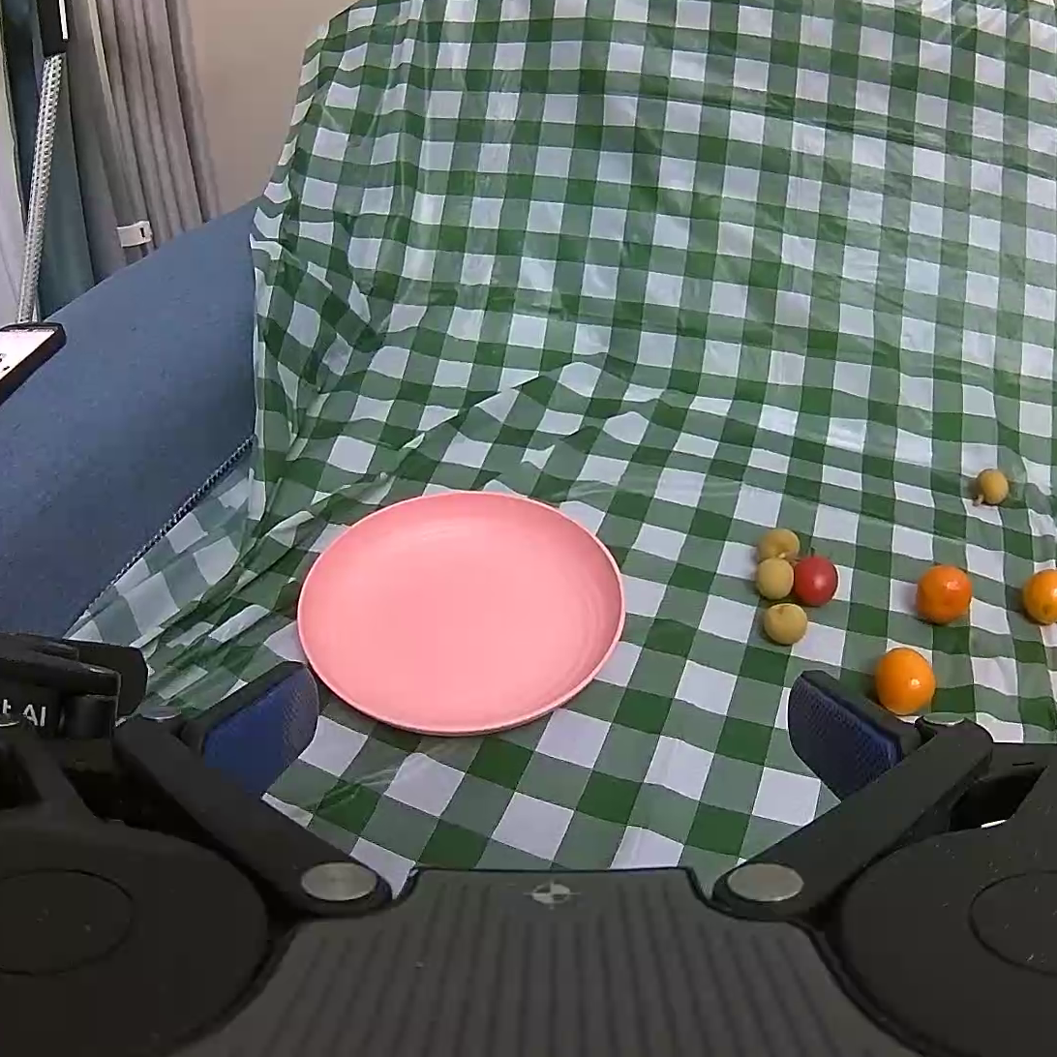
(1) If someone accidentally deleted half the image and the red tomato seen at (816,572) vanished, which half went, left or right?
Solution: Right
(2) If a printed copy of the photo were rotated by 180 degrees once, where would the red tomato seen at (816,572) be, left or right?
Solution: Left
